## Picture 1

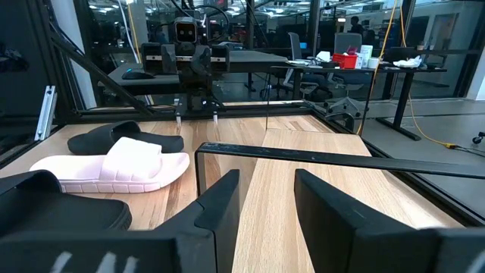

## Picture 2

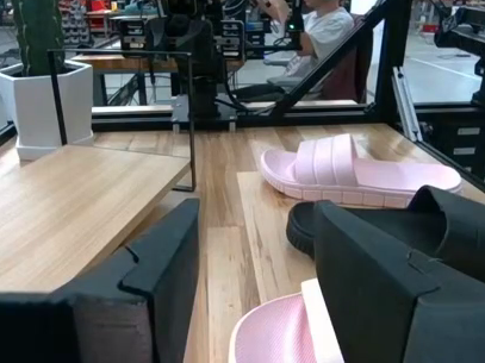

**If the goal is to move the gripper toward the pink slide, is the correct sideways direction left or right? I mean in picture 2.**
right

